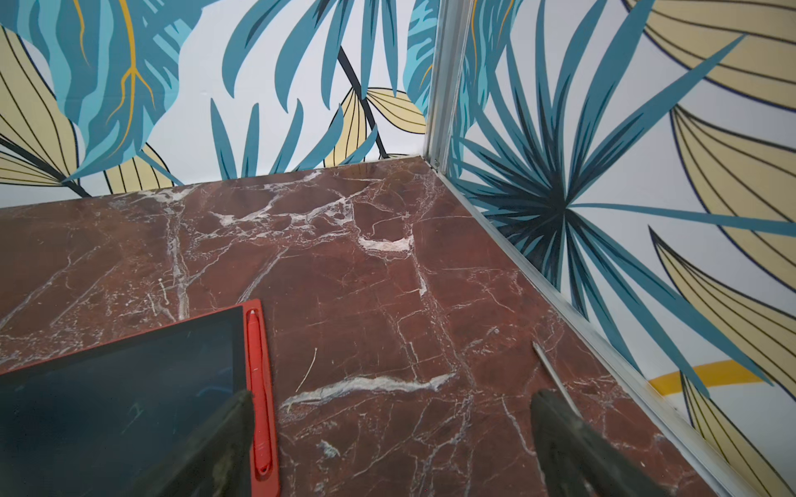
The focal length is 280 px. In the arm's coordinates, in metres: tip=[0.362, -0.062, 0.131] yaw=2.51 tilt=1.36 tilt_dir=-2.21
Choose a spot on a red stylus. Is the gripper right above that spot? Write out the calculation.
Red stylus: at (253, 325)
Going straight down, the gripper lands at: (386, 496)
Error right in the image ≈ -0.116 m
Error up in the image ≈ 0.105 m
Image right, in the arm's axes = (cos(yaw), sin(yaw)) = (cos(2.51), sin(2.51)) = (-0.807, 0.590)
Image up, in the arm's axes = (-sin(yaw), cos(yaw)) = (-0.590, -0.807)
Move = error right · image right + error up · image up = -0.116 · (-0.807, 0.590) + 0.105 · (-0.590, -0.807) = (0.032, -0.153) m
New position = tip + move = (0.362, -0.062) + (0.032, -0.153) = (0.394, -0.215) m
Length of the move = √(0.032² + (-0.153)²) = 0.156 m
Lined up (within 0.02 m)? 0.156 ≥ 0.02, so no
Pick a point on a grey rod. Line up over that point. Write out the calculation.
Grey rod: at (540, 353)
Going straight down, the gripper lands at: (386, 496)
Error right in the image ≈ 0.127 m
Error up in the image ≈ 0.088 m
Image right, in the arm's axes = (cos(yaw), sin(yaw)) = (cos(2.51), sin(2.51)) = (-0.807, 0.590)
Image up, in the arm's axes = (-sin(yaw), cos(yaw)) = (-0.590, -0.807)
Move = error right · image right + error up · image up = 0.127 · (-0.807, 0.590) + 0.088 · (-0.590, -0.807) = (-0.154, 0.004) m
New position = tip + move = (0.362, -0.062) + (-0.154, 0.004) = (0.208, -0.058) m
Length of the move = √((-0.154)² + 0.004²) = 0.154 m
Lined up before moving (within 0.02 m)? 0.154 ≥ 0.02, so no
